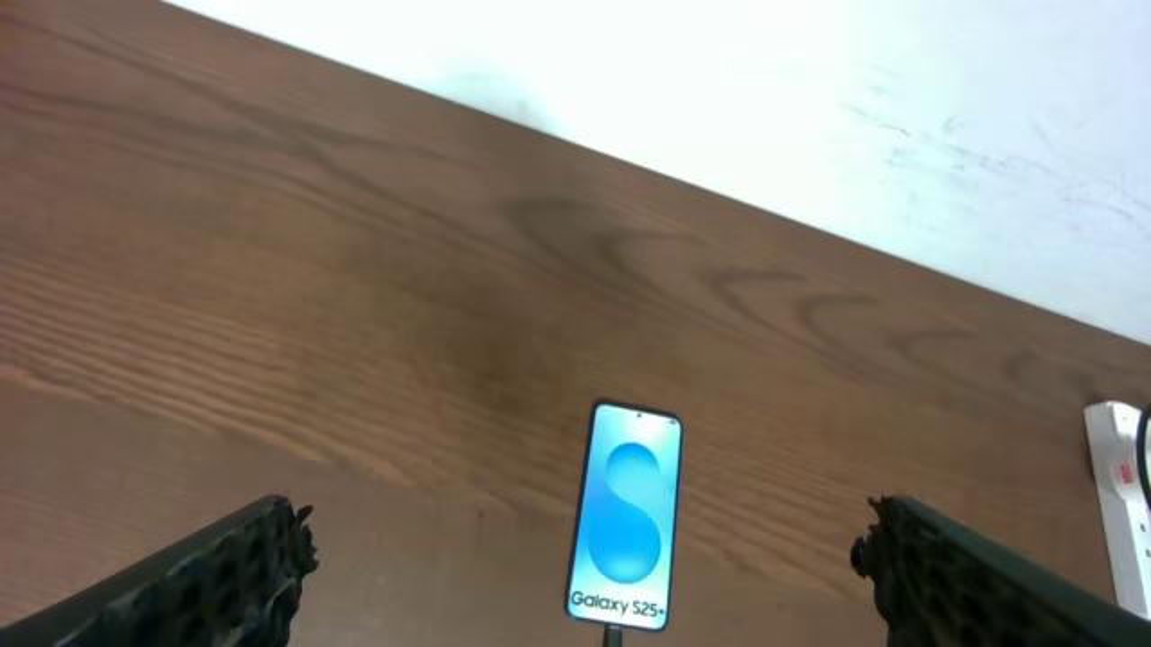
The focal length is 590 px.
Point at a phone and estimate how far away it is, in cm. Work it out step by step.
Position in the image: (630, 491)
Edge pixels: (578, 509), (674, 521)
Size in pixels = √((674 - 578)² + (521 - 509)²) = 97 px
Real size ≈ 7.5 cm
Depth = focal length × real size / size in pixels = 590 × 7.5 / 97 = 45.6 cm
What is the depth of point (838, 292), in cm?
58.9
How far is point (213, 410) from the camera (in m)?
0.406
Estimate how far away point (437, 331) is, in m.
0.470
